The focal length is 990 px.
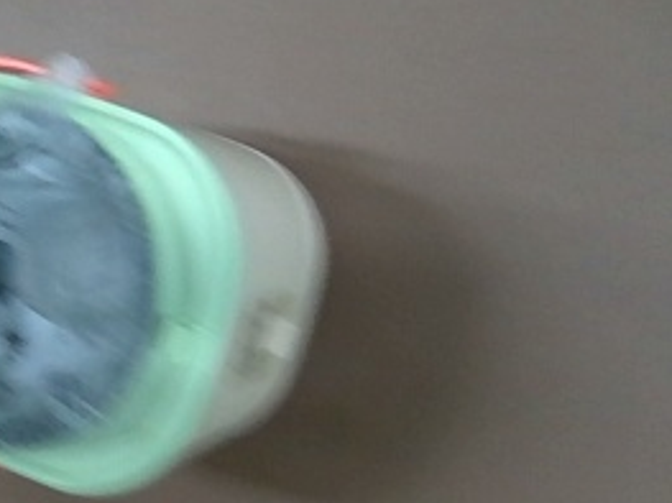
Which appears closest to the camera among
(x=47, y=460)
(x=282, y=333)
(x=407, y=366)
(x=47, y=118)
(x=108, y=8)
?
(x=47, y=118)

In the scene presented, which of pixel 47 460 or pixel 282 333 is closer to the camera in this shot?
pixel 47 460

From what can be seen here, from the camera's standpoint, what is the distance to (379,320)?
52.3 cm

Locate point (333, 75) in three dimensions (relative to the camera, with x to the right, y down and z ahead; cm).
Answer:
(-0.3, -9.3, 52.9)

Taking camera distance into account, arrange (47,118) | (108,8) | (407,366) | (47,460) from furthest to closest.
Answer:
(108,8), (407,366), (47,460), (47,118)

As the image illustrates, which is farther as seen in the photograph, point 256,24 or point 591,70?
point 256,24

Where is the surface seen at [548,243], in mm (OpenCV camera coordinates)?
(103, -3, 500)

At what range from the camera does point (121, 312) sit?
0.348 m

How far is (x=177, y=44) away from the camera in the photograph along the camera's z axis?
55.3cm

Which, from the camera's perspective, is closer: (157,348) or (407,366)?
(157,348)

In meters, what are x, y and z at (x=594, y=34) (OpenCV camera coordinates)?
(0.121, -0.103, 0.492)

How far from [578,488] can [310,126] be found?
0.230 meters

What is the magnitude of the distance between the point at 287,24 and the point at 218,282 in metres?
0.207

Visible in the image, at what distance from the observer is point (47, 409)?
1.171 feet

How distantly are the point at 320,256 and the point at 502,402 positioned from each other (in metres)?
0.117

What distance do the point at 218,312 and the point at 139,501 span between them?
0.234 meters

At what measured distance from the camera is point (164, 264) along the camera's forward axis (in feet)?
1.149

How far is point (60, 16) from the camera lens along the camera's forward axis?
22.60 inches

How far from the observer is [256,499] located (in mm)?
544

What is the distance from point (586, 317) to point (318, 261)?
5.25 inches

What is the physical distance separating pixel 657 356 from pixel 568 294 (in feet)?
0.164

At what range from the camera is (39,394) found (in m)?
0.356

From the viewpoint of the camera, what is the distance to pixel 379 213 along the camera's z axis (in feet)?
1.715
